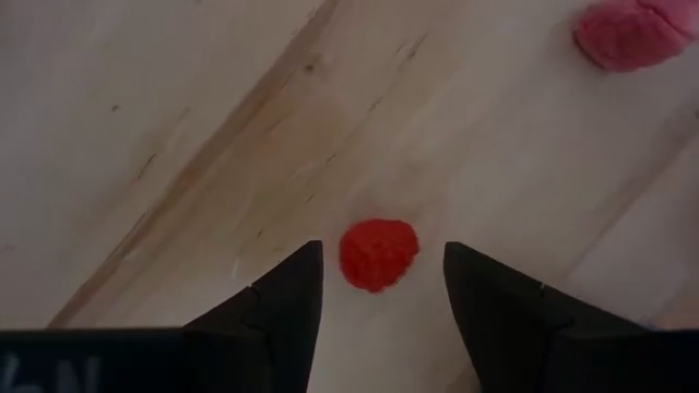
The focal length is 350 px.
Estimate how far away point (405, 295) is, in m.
0.134
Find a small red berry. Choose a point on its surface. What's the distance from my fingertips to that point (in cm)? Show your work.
Where the fingertips would meet: at (384, 261), depth ≈ 11.0 cm
Small red berry: at (378, 253), depth ≈ 11.2 cm
Ahead = object depth - fingertip depth = 11.2 - 11.0 = 0.2 cm
Right of the fingertips ≈ -0.2 cm
Down from the fingertips ≈ -0.2 cm
Distance = √(ahead² + right² + down²) = √(0.2² + (-0.2)² + (-0.2)²) = 0.3 cm
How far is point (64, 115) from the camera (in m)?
0.106
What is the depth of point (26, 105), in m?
0.104
